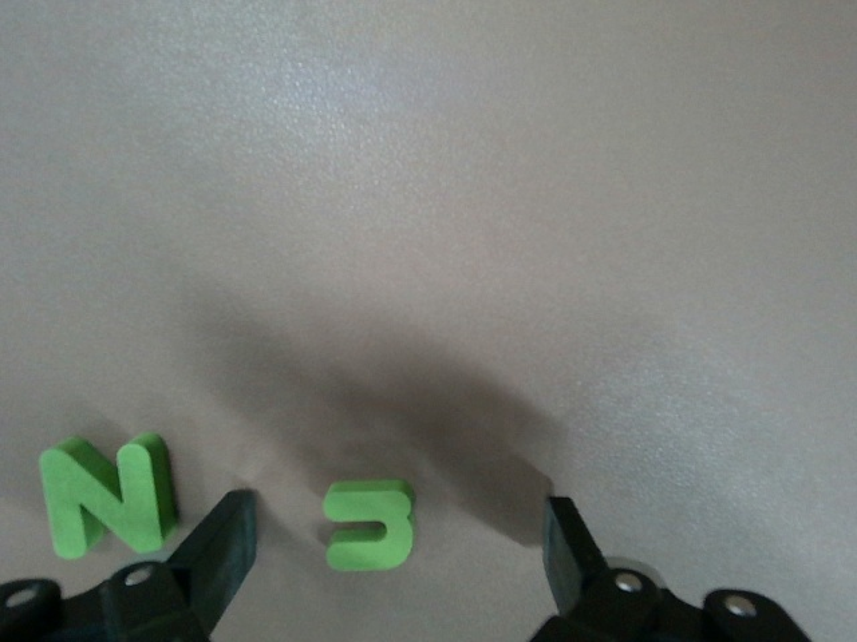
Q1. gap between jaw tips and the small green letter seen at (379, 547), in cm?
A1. Estimated at 2.2cm.

